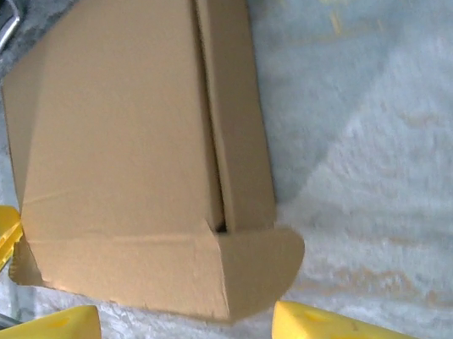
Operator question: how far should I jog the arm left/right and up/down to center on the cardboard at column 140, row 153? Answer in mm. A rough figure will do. 21 mm to the left, 23 mm up
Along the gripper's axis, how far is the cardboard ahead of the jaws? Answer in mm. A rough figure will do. 82 mm
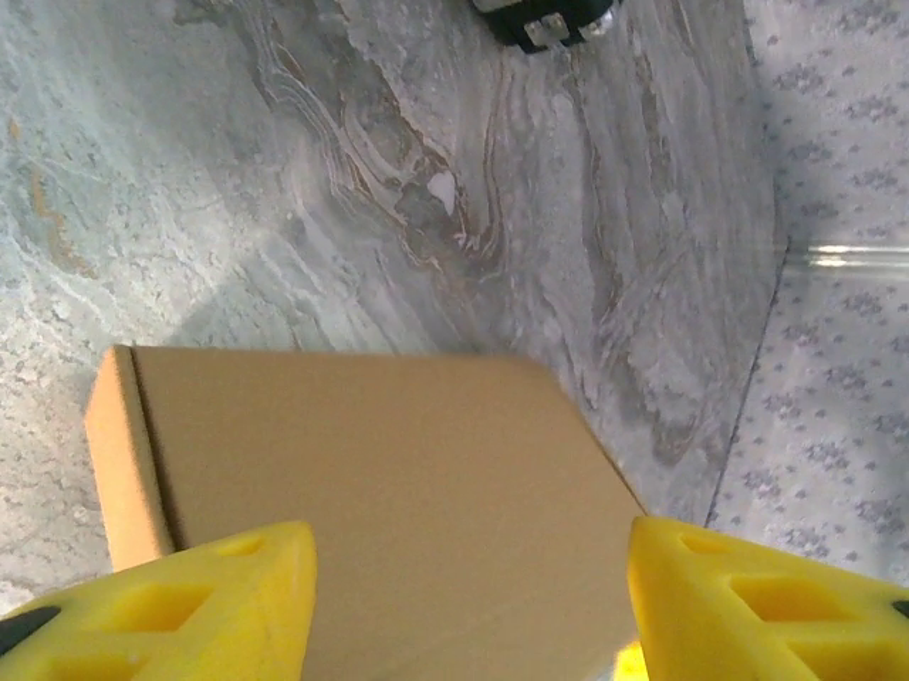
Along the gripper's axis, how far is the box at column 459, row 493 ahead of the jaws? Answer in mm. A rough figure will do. 88 mm
